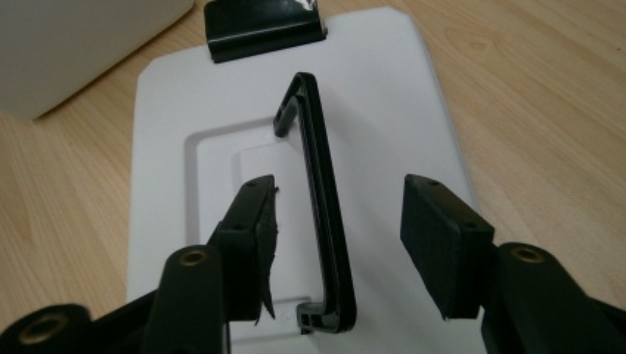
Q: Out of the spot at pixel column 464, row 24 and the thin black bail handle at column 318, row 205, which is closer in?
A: thin black bail handle at column 318, row 205
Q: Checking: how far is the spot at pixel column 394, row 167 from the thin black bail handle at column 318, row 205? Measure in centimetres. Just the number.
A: 6.3
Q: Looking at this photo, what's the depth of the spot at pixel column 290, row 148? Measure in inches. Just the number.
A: 6.9
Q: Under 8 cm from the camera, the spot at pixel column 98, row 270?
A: no
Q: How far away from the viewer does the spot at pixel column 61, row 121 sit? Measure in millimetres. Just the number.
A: 230
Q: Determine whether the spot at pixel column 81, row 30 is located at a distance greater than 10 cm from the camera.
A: yes
